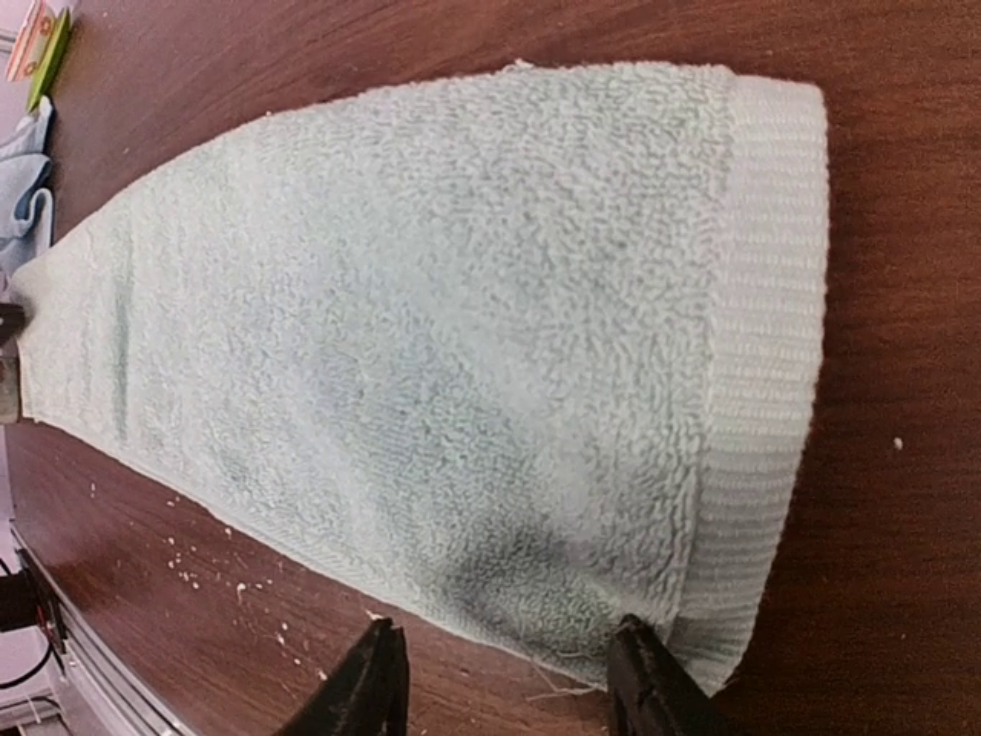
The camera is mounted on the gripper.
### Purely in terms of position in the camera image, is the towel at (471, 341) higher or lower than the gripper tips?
In the camera image, the towel at (471, 341) appears higher than the gripper tips.

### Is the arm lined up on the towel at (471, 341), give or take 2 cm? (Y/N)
N.

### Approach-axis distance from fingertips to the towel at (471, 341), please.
About 27 mm, forward only.

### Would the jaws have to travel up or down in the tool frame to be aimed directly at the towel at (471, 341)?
Move the gripper up.

